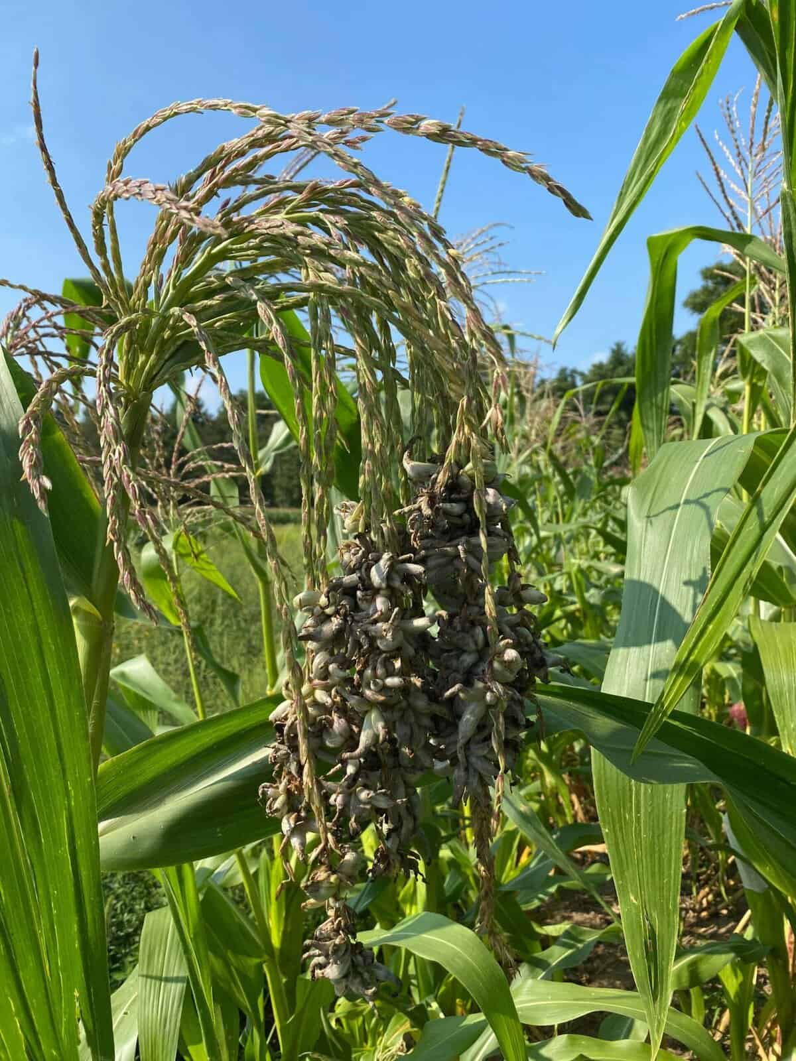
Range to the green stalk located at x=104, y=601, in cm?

61.7 cm

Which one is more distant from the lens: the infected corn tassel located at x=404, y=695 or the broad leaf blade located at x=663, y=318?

the broad leaf blade

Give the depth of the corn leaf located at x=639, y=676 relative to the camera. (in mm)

637 mm

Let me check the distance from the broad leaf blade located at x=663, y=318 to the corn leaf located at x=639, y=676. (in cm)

31.0 cm

